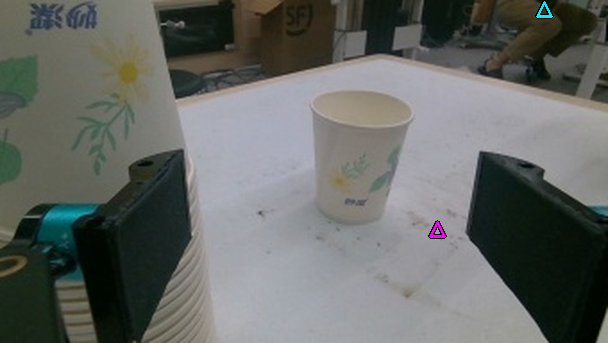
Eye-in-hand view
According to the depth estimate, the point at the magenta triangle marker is 28.4 cm from the camera.
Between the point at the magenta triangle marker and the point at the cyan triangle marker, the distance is 290.1 cm.
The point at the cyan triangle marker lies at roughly 253.3 cm from the camera.
